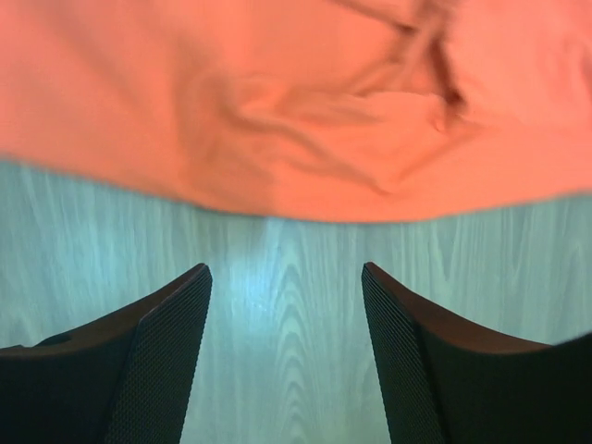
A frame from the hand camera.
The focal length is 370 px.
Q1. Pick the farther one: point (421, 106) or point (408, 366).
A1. point (421, 106)

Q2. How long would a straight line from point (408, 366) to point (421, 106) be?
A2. 211 millimeters

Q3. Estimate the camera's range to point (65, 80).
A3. 205 millimeters

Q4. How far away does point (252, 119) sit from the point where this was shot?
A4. 239 millimeters

